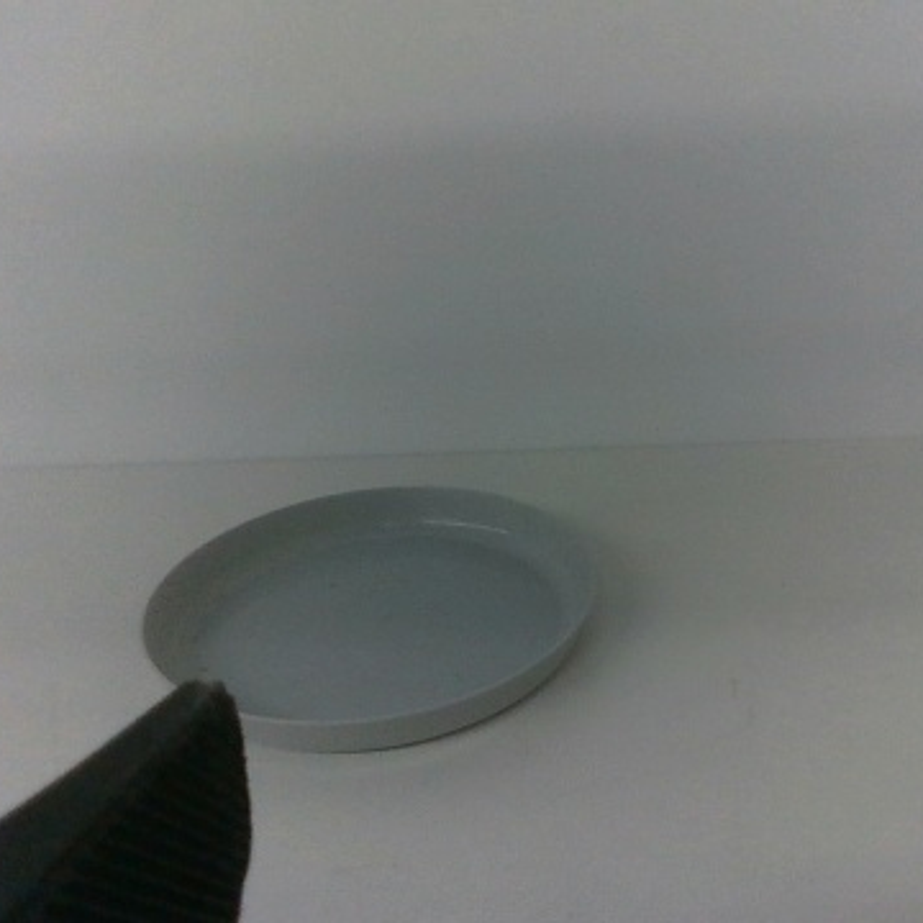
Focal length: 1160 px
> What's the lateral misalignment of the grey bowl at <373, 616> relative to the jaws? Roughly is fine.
left: 78 millimetres
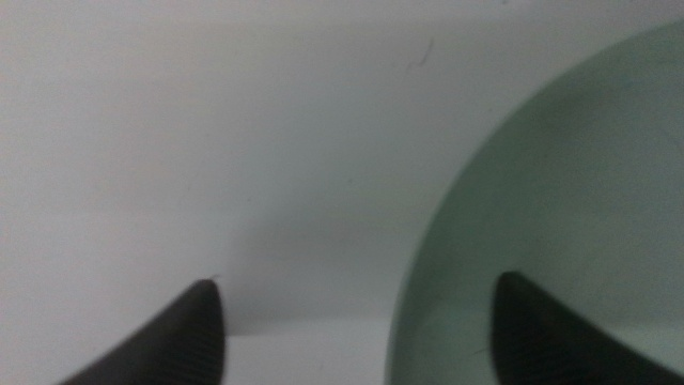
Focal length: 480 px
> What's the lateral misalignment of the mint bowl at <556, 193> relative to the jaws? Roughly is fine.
right: 60 millimetres
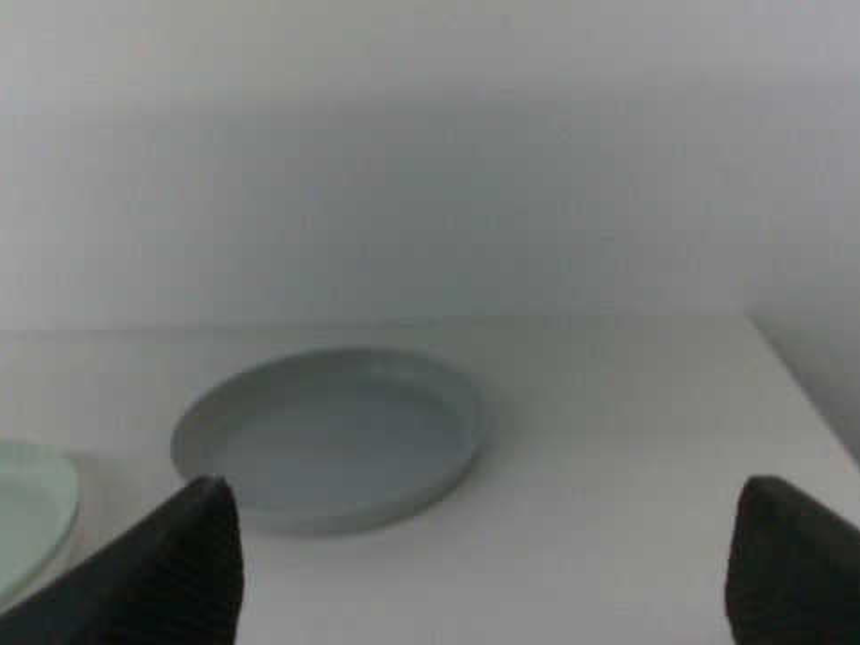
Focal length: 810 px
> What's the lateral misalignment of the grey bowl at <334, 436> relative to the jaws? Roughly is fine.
left: 75 millimetres
